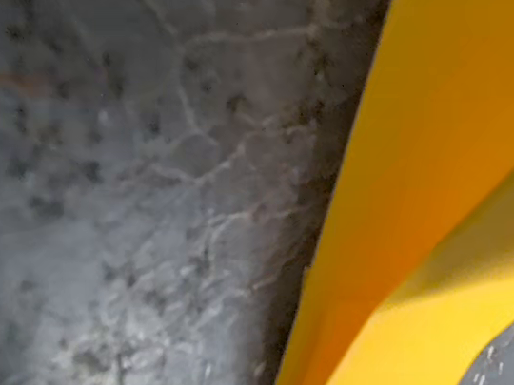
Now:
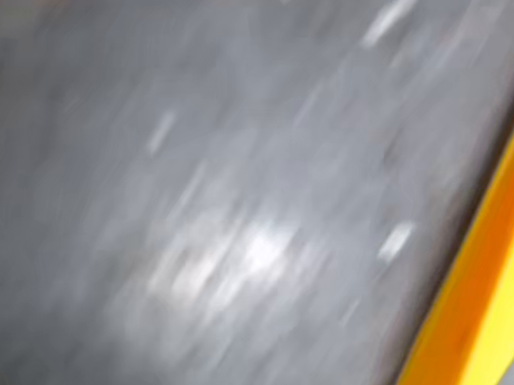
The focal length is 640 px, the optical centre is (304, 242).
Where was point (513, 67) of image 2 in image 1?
out of view
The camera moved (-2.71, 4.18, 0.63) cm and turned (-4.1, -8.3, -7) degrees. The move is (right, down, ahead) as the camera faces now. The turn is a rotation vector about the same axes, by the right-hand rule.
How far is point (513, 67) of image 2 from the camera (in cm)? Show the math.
Match in image 1: out of view, so can't triangulate
Estimated depth ≈ 7.9 cm
